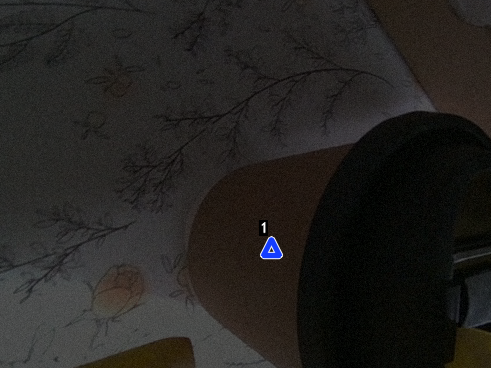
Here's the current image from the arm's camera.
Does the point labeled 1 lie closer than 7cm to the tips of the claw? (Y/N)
Y
